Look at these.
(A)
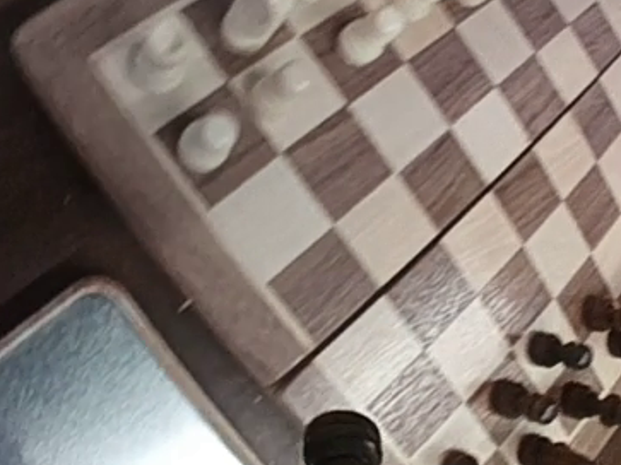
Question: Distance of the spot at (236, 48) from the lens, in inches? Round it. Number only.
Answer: 7

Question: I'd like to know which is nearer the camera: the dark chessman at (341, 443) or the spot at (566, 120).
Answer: dark chessman at (341, 443)

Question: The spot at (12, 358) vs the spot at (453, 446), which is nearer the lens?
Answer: spot at (12, 358)

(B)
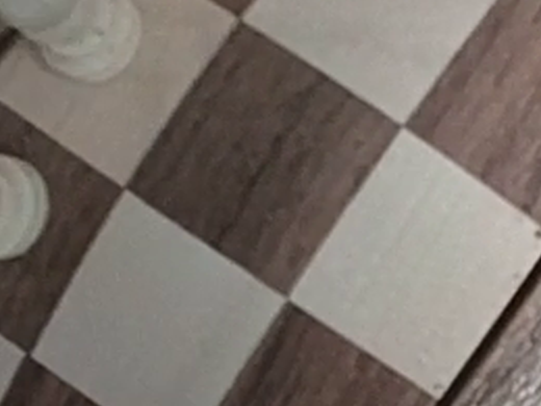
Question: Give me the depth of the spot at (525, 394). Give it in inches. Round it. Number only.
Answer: 4

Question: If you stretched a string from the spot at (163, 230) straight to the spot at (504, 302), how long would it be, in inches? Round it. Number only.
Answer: 2

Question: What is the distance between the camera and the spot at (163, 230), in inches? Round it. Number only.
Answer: 4

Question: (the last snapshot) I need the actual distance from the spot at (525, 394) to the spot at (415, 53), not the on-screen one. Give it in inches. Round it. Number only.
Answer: 2

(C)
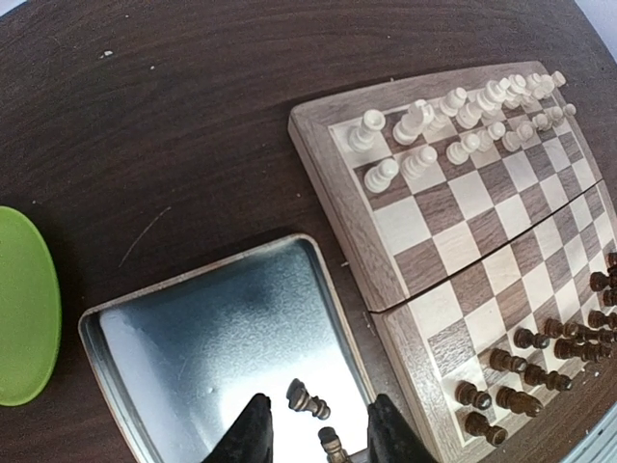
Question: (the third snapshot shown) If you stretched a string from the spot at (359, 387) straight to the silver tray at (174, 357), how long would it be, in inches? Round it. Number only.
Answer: 5

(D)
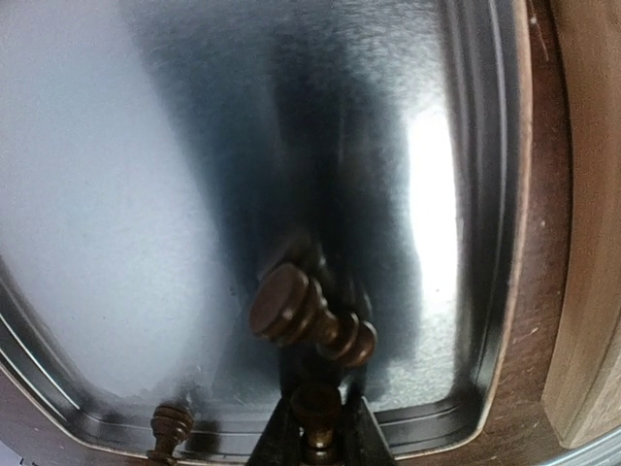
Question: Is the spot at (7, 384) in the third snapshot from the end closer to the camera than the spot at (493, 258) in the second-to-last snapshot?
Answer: yep

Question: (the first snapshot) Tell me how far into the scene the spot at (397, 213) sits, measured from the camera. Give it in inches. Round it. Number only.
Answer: 8

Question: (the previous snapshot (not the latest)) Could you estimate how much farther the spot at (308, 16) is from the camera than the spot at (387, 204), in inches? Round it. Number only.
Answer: 2

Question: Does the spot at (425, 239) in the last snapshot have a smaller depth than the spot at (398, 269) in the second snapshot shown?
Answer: yep

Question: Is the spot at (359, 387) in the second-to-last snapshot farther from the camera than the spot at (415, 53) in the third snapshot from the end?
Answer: yep

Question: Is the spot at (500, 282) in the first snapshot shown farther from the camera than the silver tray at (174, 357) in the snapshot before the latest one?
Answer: yep

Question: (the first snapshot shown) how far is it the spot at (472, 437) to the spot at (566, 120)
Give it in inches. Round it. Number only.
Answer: 6

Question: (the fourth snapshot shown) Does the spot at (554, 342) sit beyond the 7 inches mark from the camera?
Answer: nope

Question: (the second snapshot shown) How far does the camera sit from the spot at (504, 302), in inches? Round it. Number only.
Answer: 4

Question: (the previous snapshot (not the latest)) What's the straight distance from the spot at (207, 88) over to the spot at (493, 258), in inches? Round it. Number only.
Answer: 10

